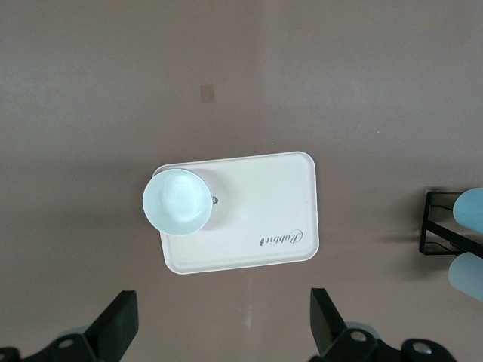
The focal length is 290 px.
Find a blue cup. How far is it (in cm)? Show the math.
Location: (472, 212)
Edge pixels: (467, 190), (467, 228)
Size in pixels = 228 − 190 = 38 px
True size ≈ 6.6 cm
Depth = focal length × true size ÷ size in pixels = 290 × 6.6 ÷ 38 = 50.4 cm
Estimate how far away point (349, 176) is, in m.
0.567
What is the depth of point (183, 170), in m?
0.498
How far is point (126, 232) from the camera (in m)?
0.572
